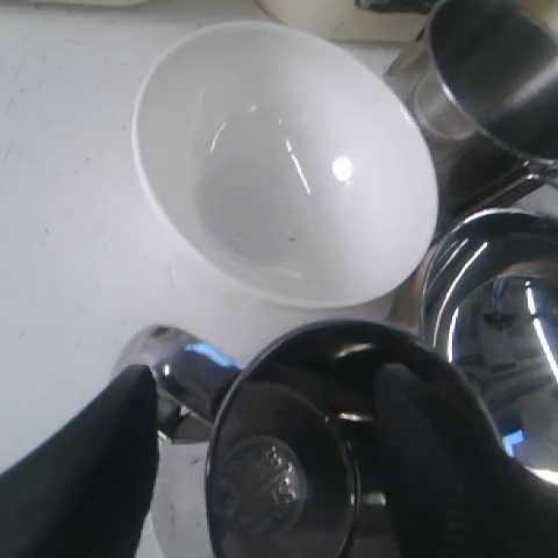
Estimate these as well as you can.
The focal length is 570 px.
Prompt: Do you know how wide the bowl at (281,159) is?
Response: 11.2 cm

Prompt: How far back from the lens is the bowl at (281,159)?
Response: 26.3 cm

